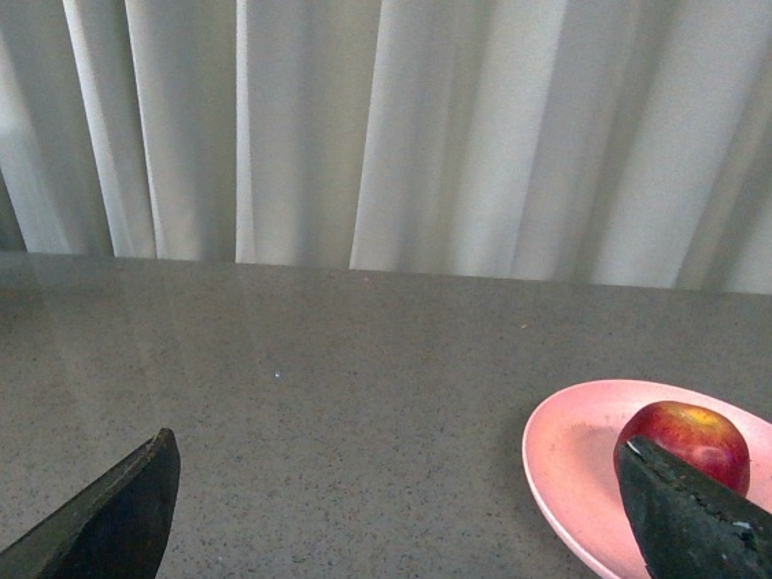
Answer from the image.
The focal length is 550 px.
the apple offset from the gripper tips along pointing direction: 7.6 inches
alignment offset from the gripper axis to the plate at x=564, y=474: 6.3 inches right and 9.0 inches down
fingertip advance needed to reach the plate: 9.1 inches
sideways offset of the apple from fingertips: 8.4 inches right
